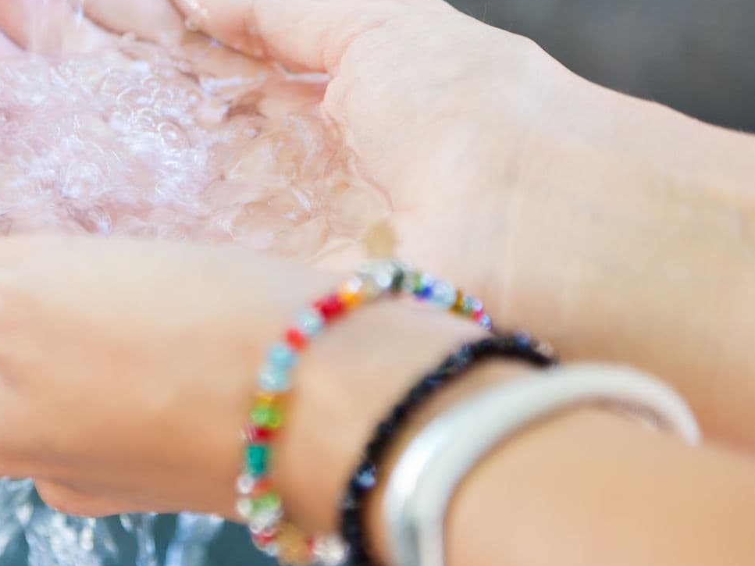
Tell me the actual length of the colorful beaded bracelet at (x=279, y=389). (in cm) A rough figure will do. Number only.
7

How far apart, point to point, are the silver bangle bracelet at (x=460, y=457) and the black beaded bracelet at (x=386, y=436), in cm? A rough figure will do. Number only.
2

